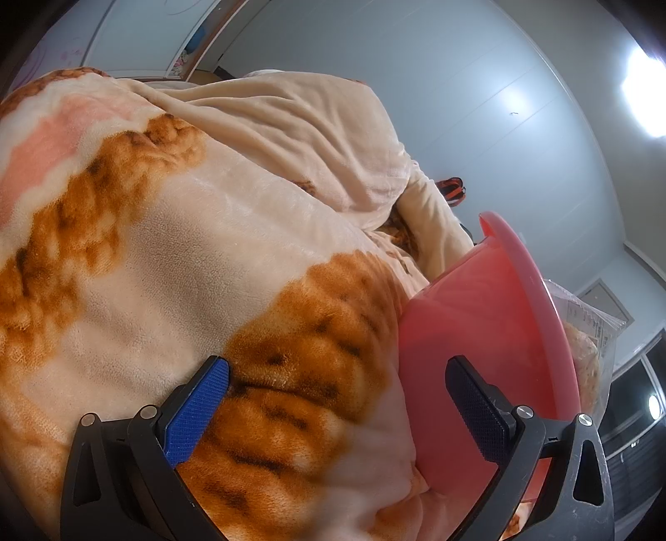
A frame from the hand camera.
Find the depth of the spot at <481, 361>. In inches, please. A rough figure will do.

5

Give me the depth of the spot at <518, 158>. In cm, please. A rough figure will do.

229

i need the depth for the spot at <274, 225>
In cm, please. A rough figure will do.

13

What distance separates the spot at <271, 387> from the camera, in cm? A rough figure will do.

9

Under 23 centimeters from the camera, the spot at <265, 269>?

Yes.

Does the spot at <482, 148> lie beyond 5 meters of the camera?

No.

